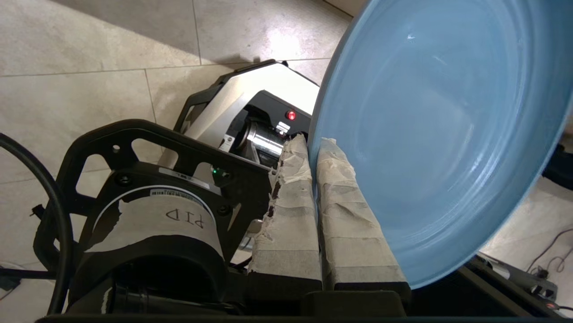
As for point (x=549, y=244) and point (x=84, y=92), the farther away is point (x=549, y=244).
The depth of point (x=70, y=50) is 86.2 centimetres.
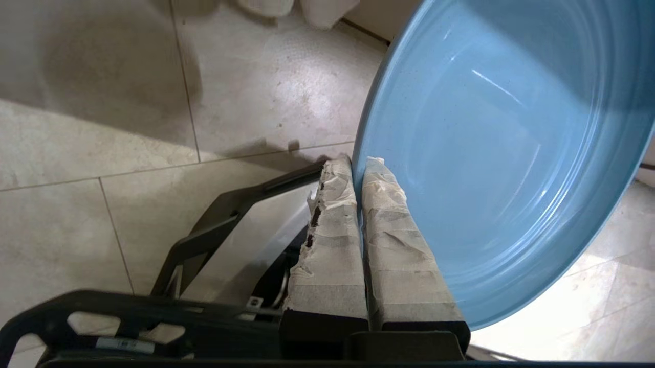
As for point (x=242, y=175) and point (x=282, y=190), the farther away is point (x=242, y=175).
The depth of point (x=153, y=248) is 68.3 centimetres.
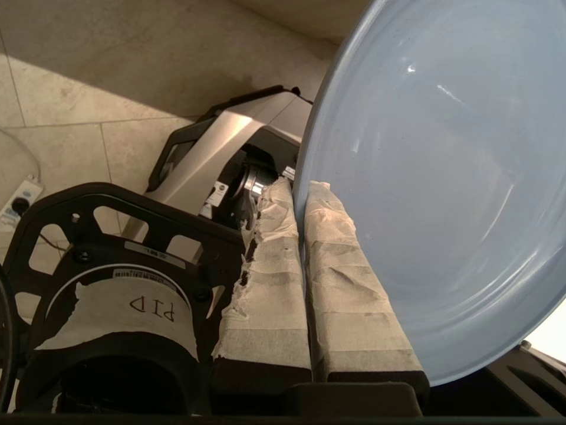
The depth of point (x=144, y=95) is 99.6 centimetres.
